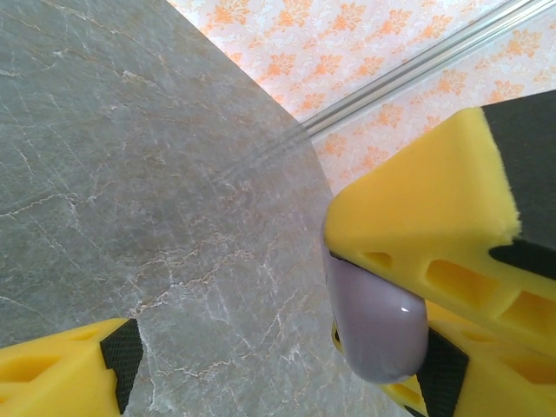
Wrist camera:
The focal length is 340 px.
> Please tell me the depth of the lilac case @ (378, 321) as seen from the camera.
I'd say 7.2 centimetres.
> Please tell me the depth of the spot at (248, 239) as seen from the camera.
I'd say 29.0 centimetres.
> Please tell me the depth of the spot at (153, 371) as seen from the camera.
I'd say 15.8 centimetres.
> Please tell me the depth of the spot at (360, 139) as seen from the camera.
I'd say 71.0 centimetres.
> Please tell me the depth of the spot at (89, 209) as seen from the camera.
I'd say 16.6 centimetres.
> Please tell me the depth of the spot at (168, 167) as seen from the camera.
I'd say 23.7 centimetres.
